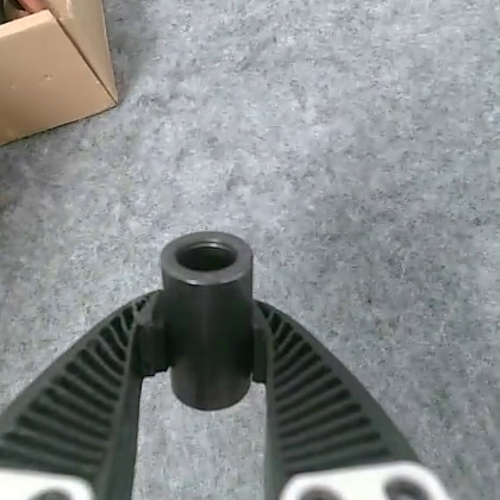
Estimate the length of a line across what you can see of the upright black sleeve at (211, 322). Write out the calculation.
True size ≈ 2.4 cm
Edges: (137, 322), (252, 322)
Size in the image = 252 - 137 = 115 px
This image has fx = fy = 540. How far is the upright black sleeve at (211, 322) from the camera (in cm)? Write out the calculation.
Depth = focal length · true size / size in the image = 540 · 2.4 / 115 = 11.3 cm
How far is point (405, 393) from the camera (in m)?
0.209
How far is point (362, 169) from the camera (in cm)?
24.6
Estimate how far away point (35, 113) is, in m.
0.270
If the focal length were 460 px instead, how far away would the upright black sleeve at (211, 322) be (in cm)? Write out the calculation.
Depth = focal length · true size / size in the image = 460 · 2.4 / 115 = 9.6 cm
